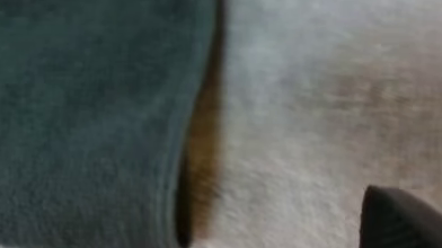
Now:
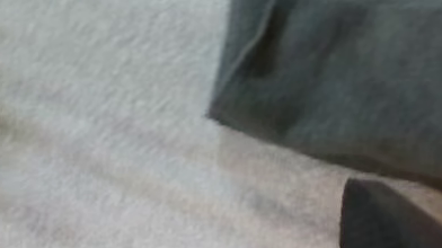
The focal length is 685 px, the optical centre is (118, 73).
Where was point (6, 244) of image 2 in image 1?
out of view
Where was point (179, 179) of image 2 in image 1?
out of view
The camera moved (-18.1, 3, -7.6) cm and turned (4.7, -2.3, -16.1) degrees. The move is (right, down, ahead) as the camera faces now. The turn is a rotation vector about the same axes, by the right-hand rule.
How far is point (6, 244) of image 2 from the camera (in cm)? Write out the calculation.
Match in image 1: out of view, so can't triangulate
Estimated depth ≈ 46.4 cm
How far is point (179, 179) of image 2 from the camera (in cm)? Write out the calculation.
Match in image 1: out of view, so can't triangulate
Estimated depth ≈ 41.6 cm
